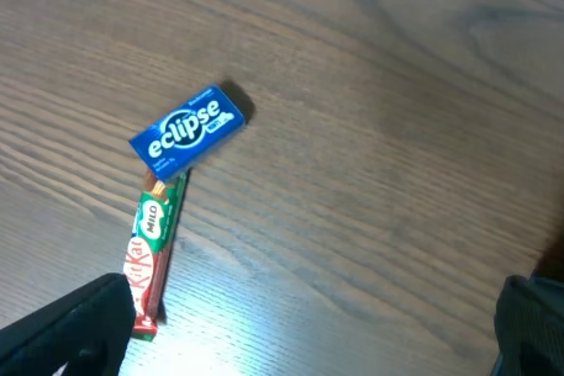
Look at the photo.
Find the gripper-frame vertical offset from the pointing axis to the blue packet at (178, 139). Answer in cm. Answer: For the arm to point straight at the blue packet at (178, 139), its up/down shift in the tool frame is 4.6 centimetres down.
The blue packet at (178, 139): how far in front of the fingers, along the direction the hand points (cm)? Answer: 19.5 centimetres more.
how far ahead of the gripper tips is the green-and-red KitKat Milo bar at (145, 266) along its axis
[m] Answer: Close to 0.155 metres.
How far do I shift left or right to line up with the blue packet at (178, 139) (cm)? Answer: Roughly 9.6 centimetres left.
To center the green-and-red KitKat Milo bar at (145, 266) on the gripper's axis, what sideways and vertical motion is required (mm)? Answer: It's 122 millimetres left and 131 millimetres down in the gripper's frame.
